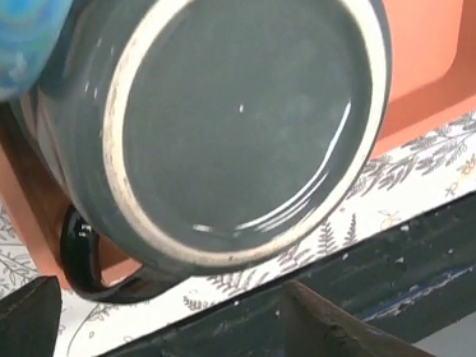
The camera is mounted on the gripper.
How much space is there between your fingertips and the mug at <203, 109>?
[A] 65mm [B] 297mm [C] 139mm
A
